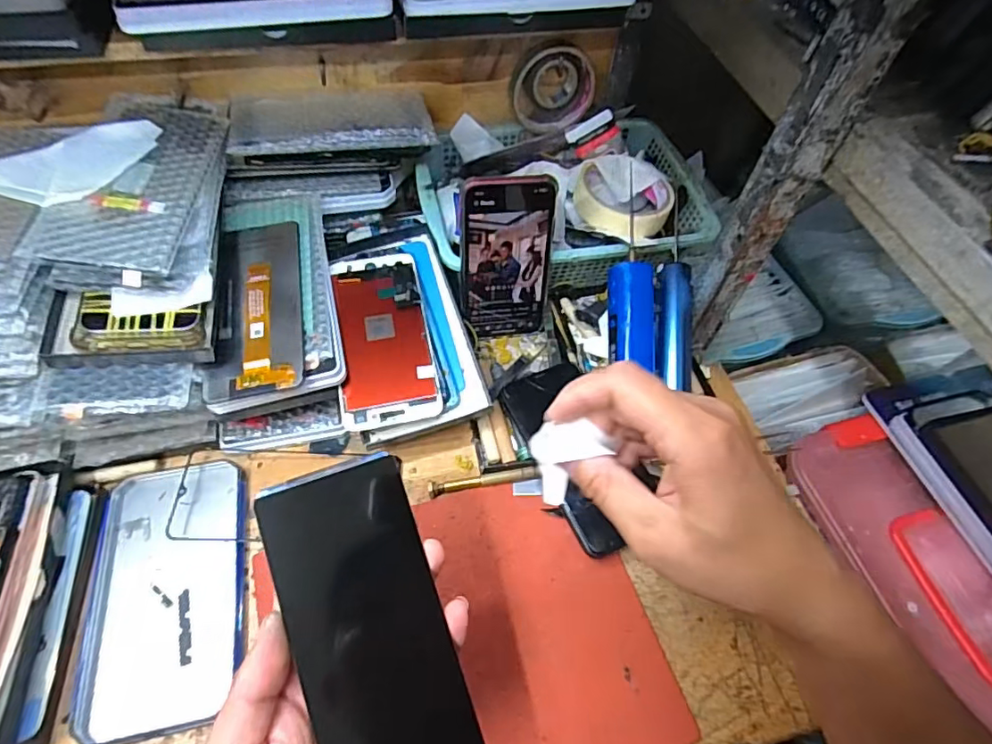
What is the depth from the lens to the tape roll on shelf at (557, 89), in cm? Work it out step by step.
Opposite edges: (552, 45), (552, 132)
Physical size across the line of sight ~ 8.7 cm
Size in the image = 132 - 45 = 87 px
Focal length ~ 550 px
Depth = focal length * physical size / size in the image = 550 * 8.7 / 87 = 55.0 cm
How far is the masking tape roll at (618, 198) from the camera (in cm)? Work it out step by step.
Opposite edges: (572, 197), (675, 197)
Physical size across the line of sight ~ 9.7 cm
Size in the image = 675 - 572 = 103 px
Depth = focal length * physical size / size in the image = 550 * 9.7 / 103 = 51.8 cm
